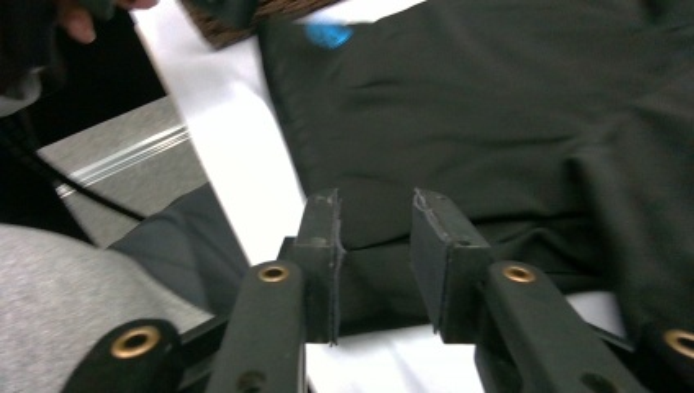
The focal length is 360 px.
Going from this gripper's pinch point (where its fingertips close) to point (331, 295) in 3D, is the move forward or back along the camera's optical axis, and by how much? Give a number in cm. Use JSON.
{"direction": "back", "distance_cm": 3.8}

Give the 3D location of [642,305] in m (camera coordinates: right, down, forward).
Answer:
(0.101, 0.037, 0.120)

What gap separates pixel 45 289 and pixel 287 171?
0.380 ft

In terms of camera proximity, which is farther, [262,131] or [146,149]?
[146,149]

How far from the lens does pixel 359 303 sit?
0.446 ft

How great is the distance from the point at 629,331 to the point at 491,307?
9.1cm

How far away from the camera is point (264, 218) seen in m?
0.174

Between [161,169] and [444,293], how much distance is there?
119.1 centimetres

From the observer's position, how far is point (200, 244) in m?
0.280

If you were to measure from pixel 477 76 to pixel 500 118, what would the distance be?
0.041 meters

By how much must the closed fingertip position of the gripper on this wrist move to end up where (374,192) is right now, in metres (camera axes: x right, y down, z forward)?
(0.004, -0.008, 0.059)

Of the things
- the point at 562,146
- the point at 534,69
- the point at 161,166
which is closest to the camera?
the point at 562,146

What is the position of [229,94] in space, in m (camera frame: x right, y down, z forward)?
(-0.080, -0.070, 0.244)

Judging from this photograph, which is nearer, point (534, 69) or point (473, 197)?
point (473, 197)

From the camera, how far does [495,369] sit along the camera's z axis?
0.066 metres

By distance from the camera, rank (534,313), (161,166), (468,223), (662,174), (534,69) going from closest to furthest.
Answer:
1. (534,313)
2. (468,223)
3. (662,174)
4. (534,69)
5. (161,166)

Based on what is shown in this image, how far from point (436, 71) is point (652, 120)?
114mm

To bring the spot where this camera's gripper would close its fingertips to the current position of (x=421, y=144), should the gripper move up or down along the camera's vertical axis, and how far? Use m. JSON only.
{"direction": "up", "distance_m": 0.033}

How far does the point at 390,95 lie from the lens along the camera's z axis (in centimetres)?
21.7

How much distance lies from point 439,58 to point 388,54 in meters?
0.035

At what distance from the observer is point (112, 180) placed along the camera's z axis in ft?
3.609

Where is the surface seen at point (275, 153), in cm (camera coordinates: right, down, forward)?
(-4.0, -2.4, 20.2)

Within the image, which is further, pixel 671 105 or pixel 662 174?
pixel 671 105

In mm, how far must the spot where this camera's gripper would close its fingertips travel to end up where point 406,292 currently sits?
41

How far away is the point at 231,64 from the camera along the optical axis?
268mm

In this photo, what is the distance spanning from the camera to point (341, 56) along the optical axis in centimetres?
25.2

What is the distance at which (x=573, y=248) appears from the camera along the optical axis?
0.451ft
